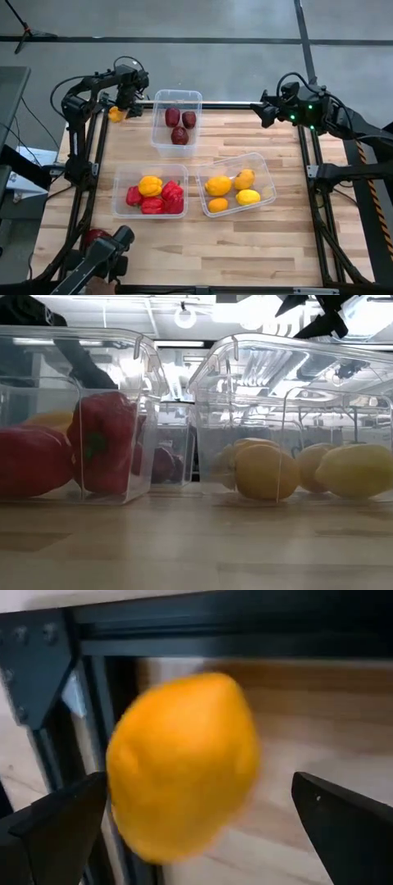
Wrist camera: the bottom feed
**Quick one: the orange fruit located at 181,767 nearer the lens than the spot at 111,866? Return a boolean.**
true

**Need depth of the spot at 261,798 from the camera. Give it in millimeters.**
128 mm

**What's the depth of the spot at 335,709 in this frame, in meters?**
0.097 m

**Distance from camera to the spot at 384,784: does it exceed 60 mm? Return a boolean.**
true

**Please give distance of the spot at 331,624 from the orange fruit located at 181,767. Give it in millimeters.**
59 mm

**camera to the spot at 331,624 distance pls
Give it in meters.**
0.077 m

